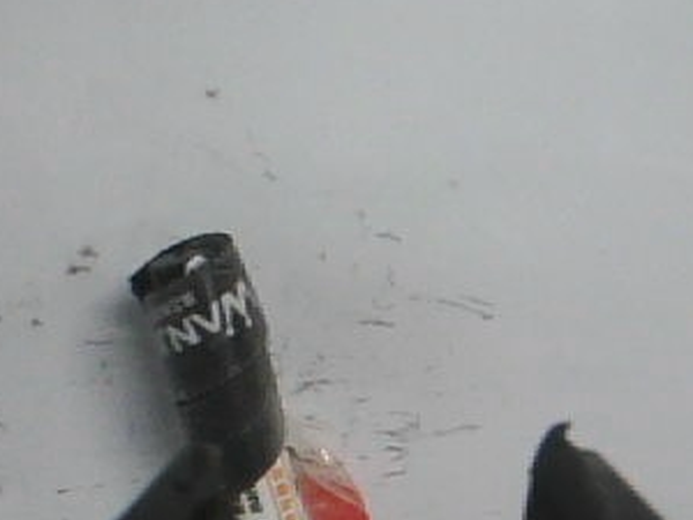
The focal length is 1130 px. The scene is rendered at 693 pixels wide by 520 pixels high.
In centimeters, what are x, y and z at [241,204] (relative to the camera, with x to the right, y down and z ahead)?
(-2.0, -1.1, 21.9)

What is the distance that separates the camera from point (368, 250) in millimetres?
222

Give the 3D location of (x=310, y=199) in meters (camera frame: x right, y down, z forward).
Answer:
(-0.007, -0.012, 0.219)

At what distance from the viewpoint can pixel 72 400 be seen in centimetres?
23.0

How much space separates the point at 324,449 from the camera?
23.5 centimetres

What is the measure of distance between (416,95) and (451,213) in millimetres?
24

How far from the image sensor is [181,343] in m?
0.20

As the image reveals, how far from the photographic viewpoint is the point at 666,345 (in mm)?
230

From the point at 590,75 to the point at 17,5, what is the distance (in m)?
0.10

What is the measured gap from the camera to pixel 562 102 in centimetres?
21.3

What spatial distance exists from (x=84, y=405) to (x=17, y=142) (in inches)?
2.15

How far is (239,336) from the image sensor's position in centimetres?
20.1

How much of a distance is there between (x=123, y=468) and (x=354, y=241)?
68 millimetres

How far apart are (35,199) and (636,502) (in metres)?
0.15

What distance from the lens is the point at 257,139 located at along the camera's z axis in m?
0.21

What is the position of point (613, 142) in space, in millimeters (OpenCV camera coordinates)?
(51, -23, 216)

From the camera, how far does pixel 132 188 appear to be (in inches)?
8.54

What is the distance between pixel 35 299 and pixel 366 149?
0.232ft
